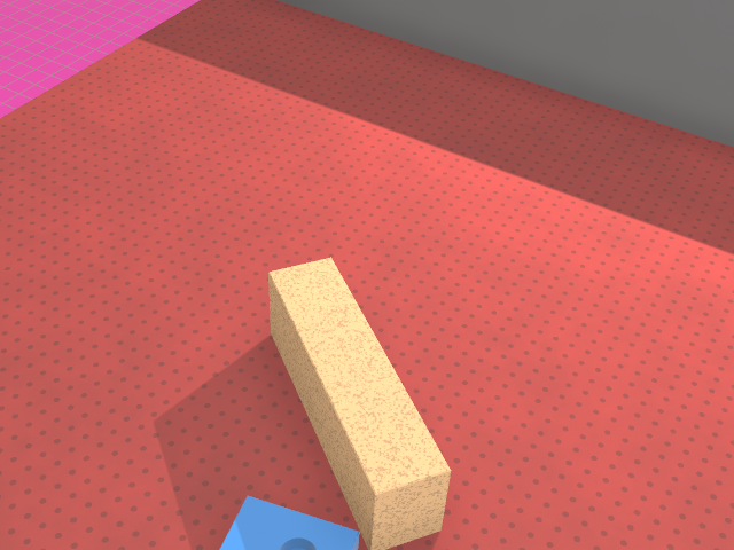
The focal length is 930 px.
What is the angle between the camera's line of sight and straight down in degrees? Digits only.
48
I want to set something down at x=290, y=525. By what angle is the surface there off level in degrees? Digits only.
0
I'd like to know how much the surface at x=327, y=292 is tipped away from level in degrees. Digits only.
0
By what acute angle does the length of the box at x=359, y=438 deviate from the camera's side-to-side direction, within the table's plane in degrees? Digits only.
68
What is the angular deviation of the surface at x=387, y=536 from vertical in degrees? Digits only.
0
